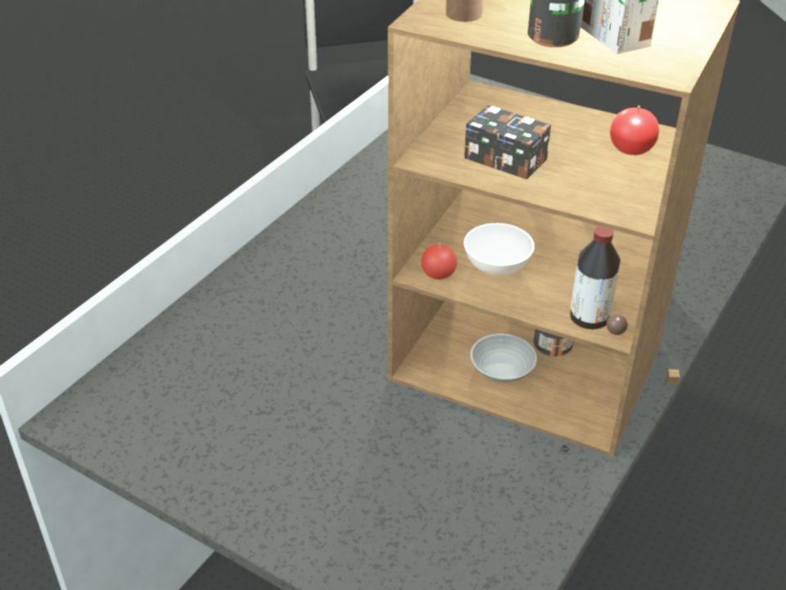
1. For my depth test, please say which of the box at (507,142) and the bowl at (499,248) is the farther object. Use a full sentence.
Between the box at (507,142) and the bowl at (499,248), the object deeper in the scene is the bowl.
2. Give me the range from the camera to the ball at (616,324). Use a full sentence.
The z-distance from the camera to the ball at (616,324) is 1.66 m.
3. What depth does the camera see point (465,310) at? Use a full sentence.
Relative to the camera, point (465,310) sits at a depth of 2.09 m.
